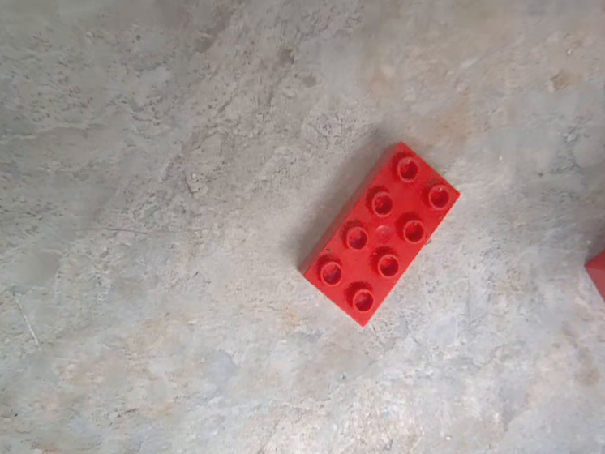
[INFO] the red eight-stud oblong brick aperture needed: 3.2 cm
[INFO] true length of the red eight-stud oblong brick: 6.2 cm
